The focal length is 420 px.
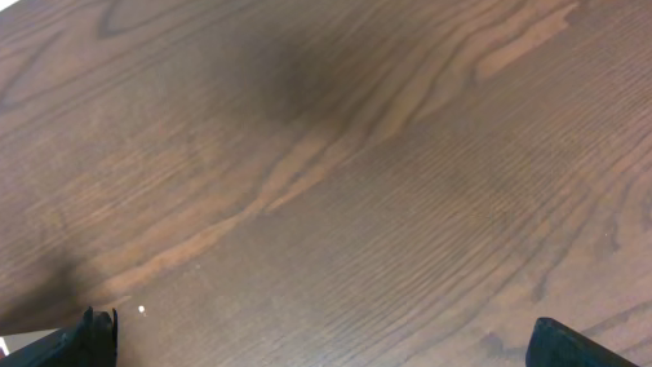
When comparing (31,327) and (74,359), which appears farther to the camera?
(31,327)

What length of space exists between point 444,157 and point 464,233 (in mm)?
68

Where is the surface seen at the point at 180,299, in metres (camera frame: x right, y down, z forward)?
(-0.126, 0.100, 0.356)

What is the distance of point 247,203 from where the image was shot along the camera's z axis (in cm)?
37.2

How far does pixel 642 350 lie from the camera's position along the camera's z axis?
317 millimetres

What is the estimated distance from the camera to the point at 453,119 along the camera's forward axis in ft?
1.235

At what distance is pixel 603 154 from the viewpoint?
357 mm

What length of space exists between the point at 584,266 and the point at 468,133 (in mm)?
143

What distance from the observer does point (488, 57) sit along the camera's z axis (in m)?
0.389

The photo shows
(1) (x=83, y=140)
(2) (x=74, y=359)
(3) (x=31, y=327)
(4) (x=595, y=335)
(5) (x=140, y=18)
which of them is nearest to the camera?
(2) (x=74, y=359)

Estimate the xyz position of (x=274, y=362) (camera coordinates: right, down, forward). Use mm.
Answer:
(-42, 146, 337)

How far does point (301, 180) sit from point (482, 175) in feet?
0.513

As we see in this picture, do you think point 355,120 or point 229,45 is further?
point 229,45

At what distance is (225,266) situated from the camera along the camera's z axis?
1.181ft

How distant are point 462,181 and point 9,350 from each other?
0.357 meters

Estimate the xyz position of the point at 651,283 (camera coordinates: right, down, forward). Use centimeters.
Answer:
(25.7, 7.9, 32.8)

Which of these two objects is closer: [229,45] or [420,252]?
[420,252]

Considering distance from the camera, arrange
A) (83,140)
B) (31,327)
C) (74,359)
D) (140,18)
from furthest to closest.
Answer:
(140,18)
(83,140)
(31,327)
(74,359)

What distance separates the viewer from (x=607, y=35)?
1.261 feet

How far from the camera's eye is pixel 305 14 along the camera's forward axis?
1.368 ft

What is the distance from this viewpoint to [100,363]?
8.8 centimetres

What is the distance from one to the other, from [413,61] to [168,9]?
0.255 m

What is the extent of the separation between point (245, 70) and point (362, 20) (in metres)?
0.122
